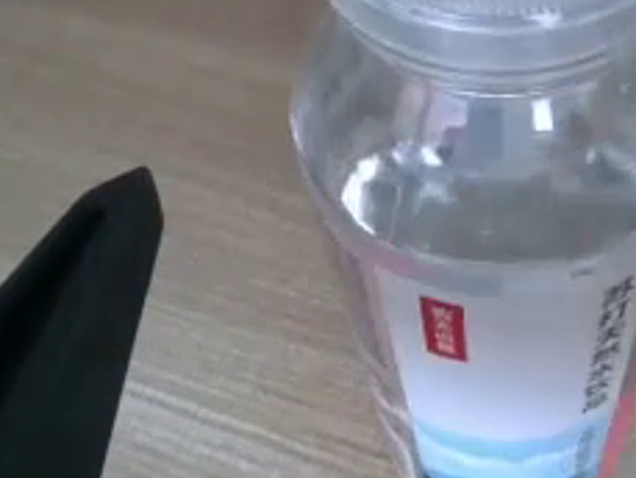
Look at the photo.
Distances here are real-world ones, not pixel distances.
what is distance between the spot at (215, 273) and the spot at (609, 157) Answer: 7.9 in
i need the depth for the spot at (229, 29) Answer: 13.1 in
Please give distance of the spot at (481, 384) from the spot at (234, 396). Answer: 5.8 in
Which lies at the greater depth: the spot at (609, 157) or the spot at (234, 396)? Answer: The spot at (234, 396)
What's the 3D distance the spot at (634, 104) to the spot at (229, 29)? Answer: 10.2 in
